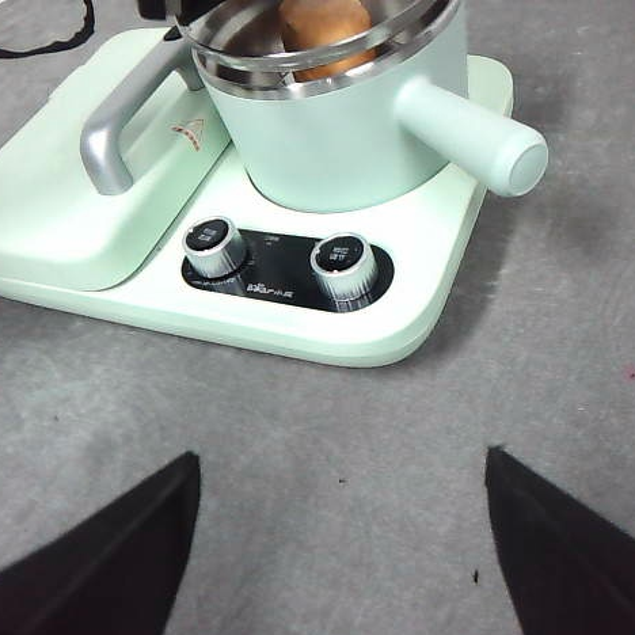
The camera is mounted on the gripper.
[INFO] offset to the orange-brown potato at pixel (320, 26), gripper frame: 0.4 inches left, then 4.0 inches up, then 10.9 inches forward
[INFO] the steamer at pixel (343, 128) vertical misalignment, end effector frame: 2.0 inches up
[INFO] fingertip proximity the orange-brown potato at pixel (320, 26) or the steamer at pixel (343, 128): the steamer
